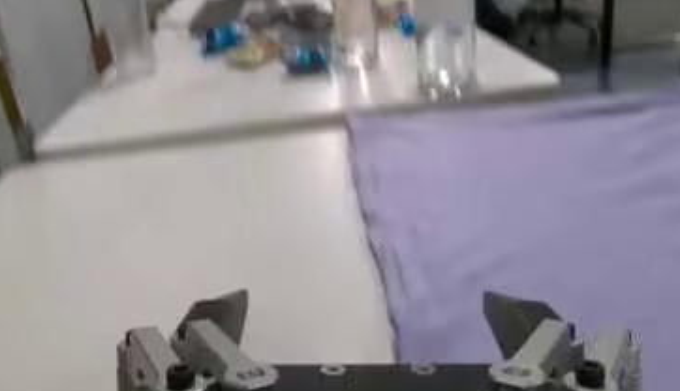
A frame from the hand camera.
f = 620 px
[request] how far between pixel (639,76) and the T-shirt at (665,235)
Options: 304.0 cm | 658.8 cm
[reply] 304.0 cm
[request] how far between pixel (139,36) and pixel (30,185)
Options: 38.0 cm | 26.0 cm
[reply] 38.0 cm
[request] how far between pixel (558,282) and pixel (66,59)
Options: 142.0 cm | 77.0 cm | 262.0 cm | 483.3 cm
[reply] 262.0 cm
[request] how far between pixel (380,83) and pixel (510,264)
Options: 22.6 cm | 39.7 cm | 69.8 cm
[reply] 39.7 cm
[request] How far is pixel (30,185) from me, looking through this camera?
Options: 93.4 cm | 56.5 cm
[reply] 56.5 cm
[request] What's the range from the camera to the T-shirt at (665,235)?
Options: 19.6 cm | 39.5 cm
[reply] 39.5 cm
